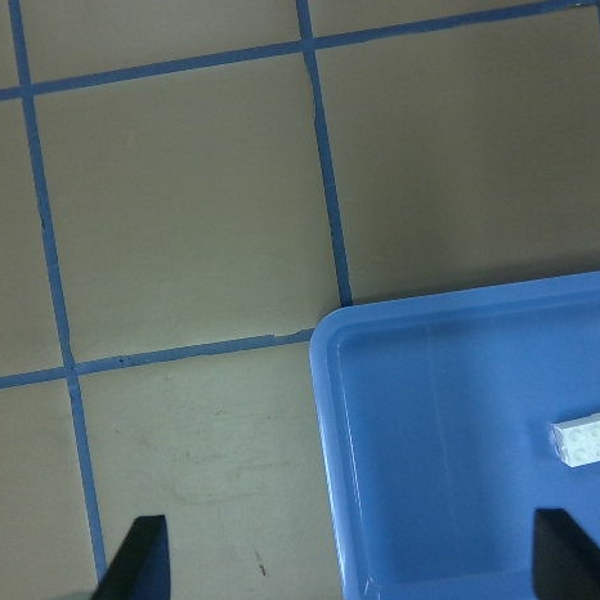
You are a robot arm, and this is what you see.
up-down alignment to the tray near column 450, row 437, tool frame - down: 8.5 centimeters
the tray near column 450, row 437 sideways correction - right: 11.0 centimeters
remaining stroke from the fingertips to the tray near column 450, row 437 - 33.1 centimeters
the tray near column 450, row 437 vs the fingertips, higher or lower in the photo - higher
